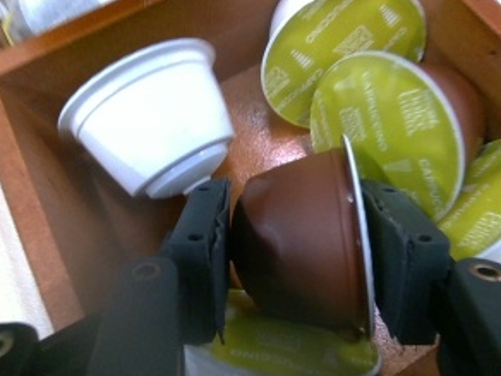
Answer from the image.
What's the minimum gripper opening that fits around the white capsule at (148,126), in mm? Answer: About 45 mm, judging by the image.
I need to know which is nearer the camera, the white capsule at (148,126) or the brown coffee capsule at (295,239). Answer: Closer: the brown coffee capsule
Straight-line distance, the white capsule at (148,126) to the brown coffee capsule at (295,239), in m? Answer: I get 0.051 m.
